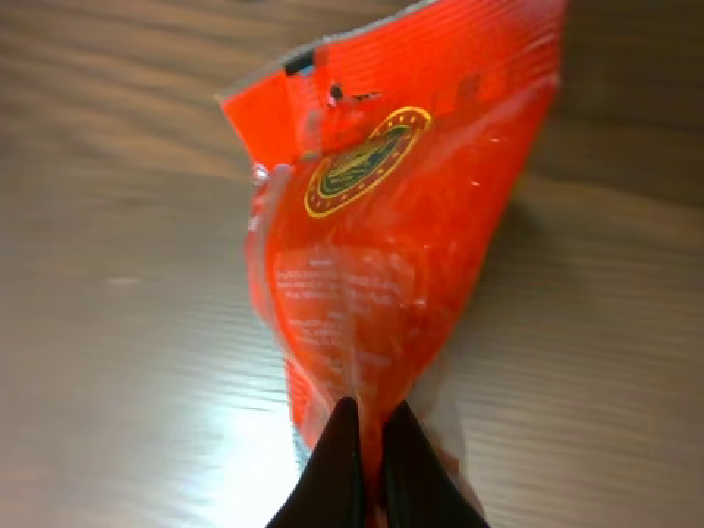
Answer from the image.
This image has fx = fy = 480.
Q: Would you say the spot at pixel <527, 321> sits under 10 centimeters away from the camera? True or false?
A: False.
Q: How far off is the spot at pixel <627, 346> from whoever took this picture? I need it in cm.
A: 19.0 centimeters.
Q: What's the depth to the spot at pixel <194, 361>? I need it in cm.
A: 21.4 centimeters.
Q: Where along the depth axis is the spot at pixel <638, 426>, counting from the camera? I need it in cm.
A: 19.0 centimeters.
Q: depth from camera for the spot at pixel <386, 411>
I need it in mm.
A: 83 millimeters.
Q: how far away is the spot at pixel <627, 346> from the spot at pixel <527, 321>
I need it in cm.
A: 4.1 centimeters.
